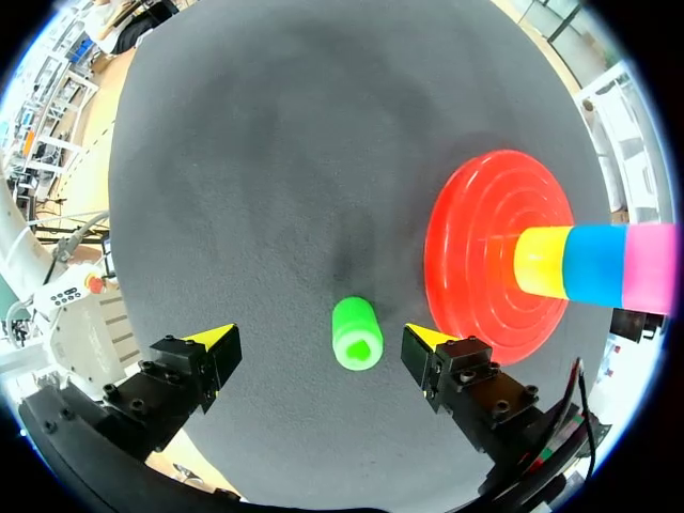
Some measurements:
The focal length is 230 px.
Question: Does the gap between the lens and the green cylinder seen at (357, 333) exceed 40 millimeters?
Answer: yep

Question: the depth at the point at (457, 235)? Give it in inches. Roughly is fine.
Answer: 5 inches or so.

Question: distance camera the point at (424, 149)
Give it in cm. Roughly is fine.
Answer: Close to 14 centimeters.

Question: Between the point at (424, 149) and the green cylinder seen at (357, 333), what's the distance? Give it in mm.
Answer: About 129 millimeters.

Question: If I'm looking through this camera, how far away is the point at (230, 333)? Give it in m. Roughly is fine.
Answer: Close to 0.09 meters.

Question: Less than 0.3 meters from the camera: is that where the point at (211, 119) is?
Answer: yep

